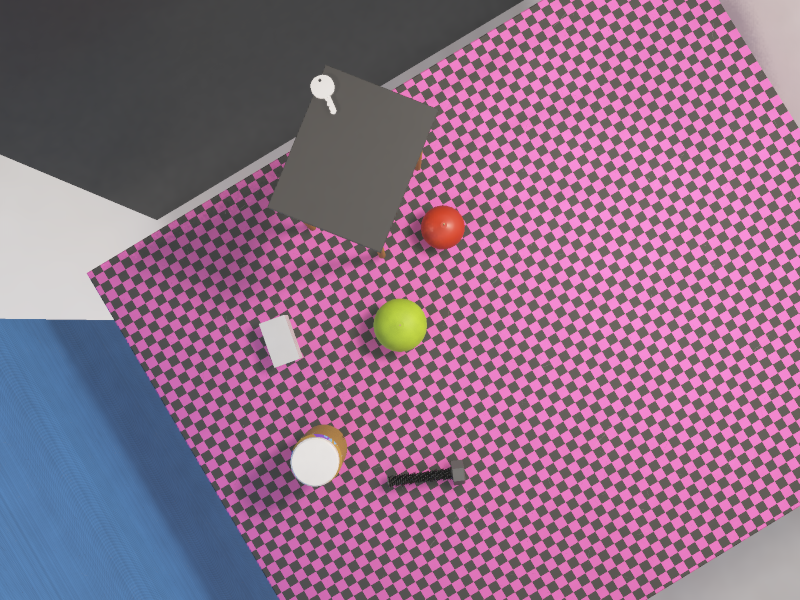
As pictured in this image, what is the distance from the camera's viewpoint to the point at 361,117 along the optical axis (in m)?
0.867

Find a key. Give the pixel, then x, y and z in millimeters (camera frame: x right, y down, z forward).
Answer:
(324, 90), at (-87, -241, 865)

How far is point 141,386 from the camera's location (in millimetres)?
1522

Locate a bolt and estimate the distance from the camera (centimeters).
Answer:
(431, 475), 109.9 centimeters

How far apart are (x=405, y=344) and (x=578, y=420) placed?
28.9 centimetres

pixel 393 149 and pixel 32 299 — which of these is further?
pixel 32 299

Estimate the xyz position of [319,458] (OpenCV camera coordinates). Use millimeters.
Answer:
(-107, 211, 1003)

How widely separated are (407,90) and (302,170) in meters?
0.345

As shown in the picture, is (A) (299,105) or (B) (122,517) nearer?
(B) (122,517)

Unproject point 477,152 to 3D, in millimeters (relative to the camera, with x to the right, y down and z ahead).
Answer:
(117, -223, 1136)

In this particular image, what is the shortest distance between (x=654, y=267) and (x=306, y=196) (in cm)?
56.0

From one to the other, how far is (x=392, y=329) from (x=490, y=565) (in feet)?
1.264

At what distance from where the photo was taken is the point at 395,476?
110.1 centimetres

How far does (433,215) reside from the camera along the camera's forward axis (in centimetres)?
107.9

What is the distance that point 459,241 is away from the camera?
3.602 feet

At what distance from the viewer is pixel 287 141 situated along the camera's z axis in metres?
1.813

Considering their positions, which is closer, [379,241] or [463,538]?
[379,241]

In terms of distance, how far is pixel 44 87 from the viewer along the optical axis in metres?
1.010

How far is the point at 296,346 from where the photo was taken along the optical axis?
1.103 m
